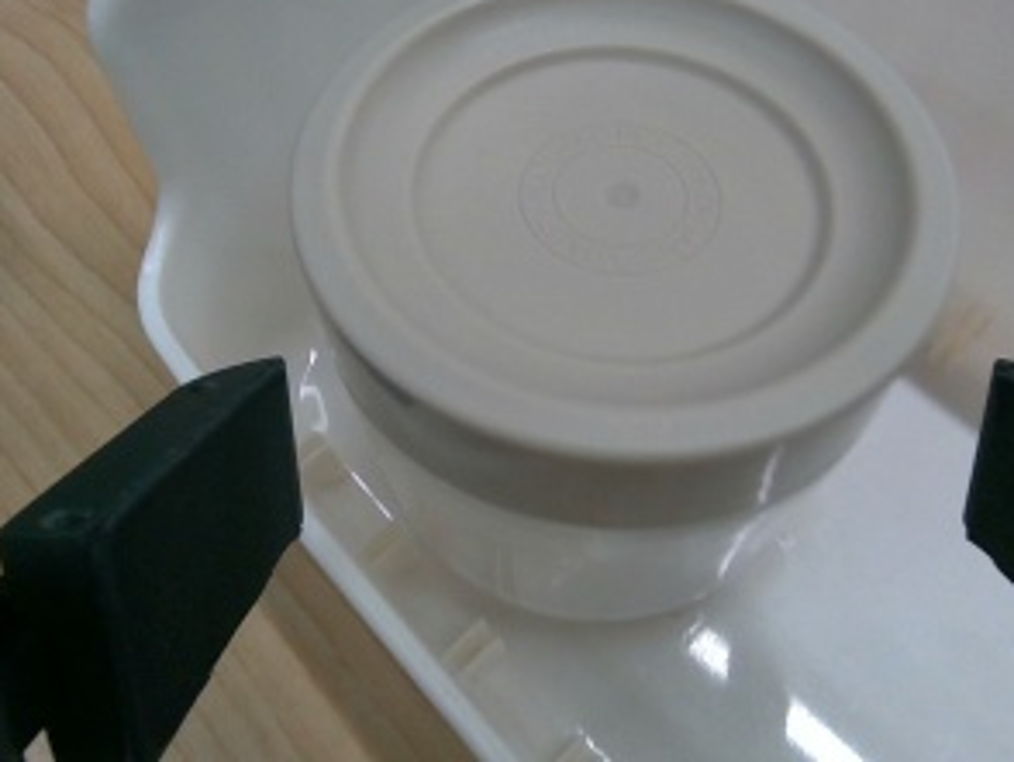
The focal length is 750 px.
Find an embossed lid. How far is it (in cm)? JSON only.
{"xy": [622, 184], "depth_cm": 9.5}
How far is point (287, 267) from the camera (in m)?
0.162
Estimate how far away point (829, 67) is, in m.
0.099
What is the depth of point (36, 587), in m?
0.057
